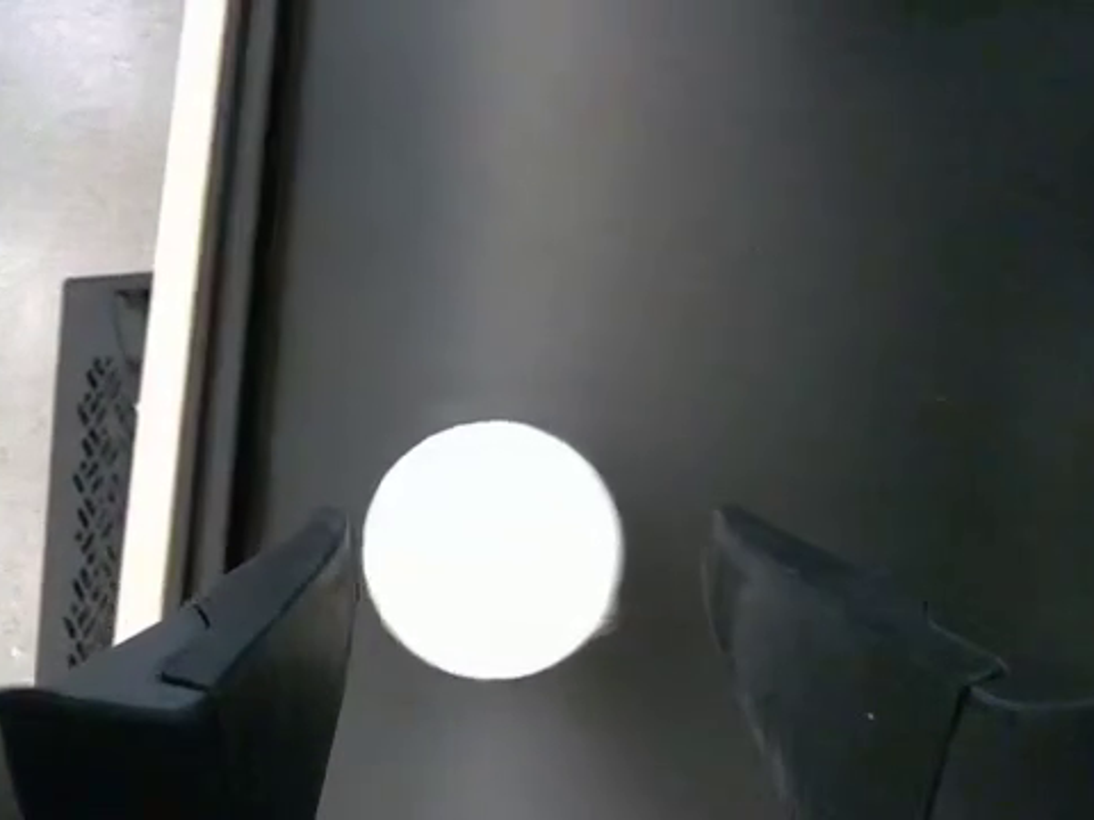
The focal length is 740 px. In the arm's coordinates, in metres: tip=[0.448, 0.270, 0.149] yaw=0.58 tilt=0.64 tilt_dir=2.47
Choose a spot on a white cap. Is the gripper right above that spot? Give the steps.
White cap: at (491, 547)
Going straight down, the gripper lands at: (541, 554)
Offset right in the image ≈ -0.008 m
Offset up in the image ≈ 0.002 m
Image right, in the arm's axes = (cos(yaw), sin(yaw)) = (cos(0.58), sin(0.58)) = (0.836, 0.548)
Image up, in the arm's axes = (-sin(yaw), cos(yaw)) = (-0.548, 0.836)
Move = offset right × image right + offset up × image up = -0.008 × (0.836, 0.548) + 0.002 × (-0.548, 0.836) = (-0.008, -0.003) m
Goal = tip + move = (0.448, 0.270) + (-0.008, -0.003) = (0.440, 0.267) m
Distance to move = √((-0.008)² + (-0.003)²) = 0.009 m
Lined up (within 0.02 m)? 0.009 < 0.02, so yes
